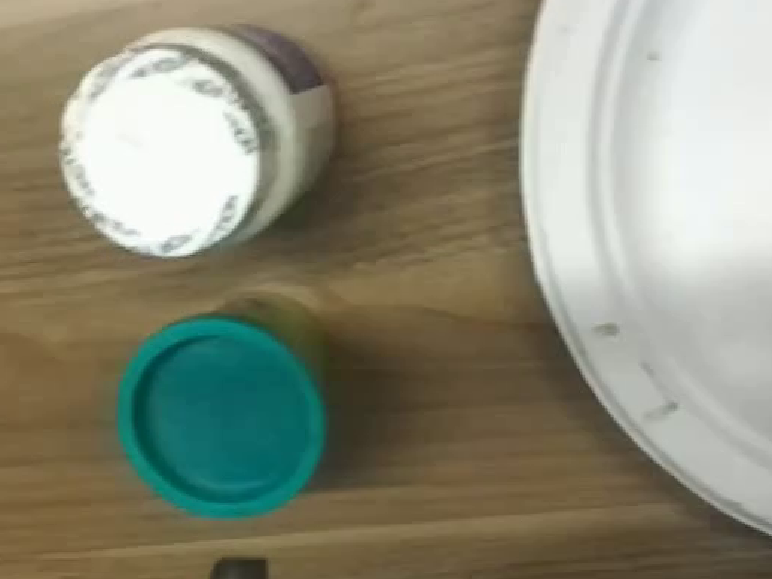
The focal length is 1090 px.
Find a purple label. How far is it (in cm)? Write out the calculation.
Location: (283, 58)
Endpoints: (247, 25), (315, 87)
Size in pixels = √((315 − 247)² + (87 − 25)²) = 92 px
Real size ≈ 2.1 cm
Distance = focal length × real size ÷ size in pixels = 1090 × 2.1 ÷ 92 = 24.9 cm
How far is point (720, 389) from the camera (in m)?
0.287
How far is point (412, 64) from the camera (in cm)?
27.6
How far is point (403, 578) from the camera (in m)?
0.329
